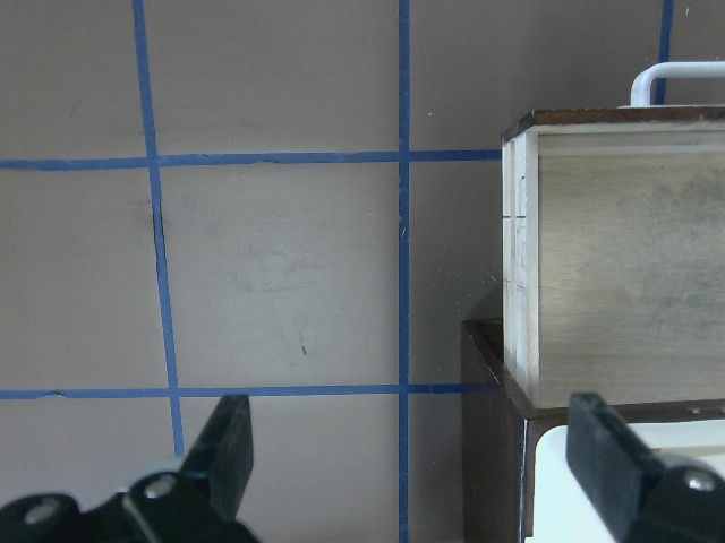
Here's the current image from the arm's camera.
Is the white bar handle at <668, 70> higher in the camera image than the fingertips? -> yes
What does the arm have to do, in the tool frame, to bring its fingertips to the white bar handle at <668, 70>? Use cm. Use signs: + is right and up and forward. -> [+18.4, +13.0, +23.2]
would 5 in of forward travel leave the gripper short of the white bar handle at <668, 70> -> yes
